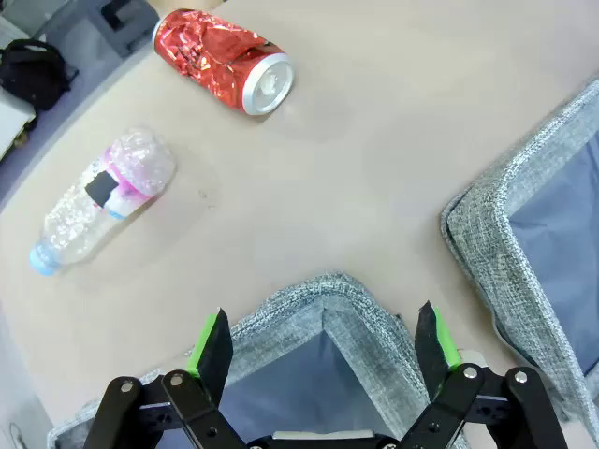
the surface at x=267, y=166 z distance from camera - 25.8 cm
farther object (the surface at x=424, y=160 | the surface at x=48, y=205) - The surface at x=48, y=205
depth of the surface at x=430, y=93 - 24.2 cm
distance camera to the surface at x=573, y=311 - 19.8 cm
the surface at x=231, y=195 camera depth - 26.0 cm
lens-to-surface at x=373, y=304 distance - 16.1 cm
dist the surface at x=573, y=311 to the surface at x=231, y=195 - 28.6 cm
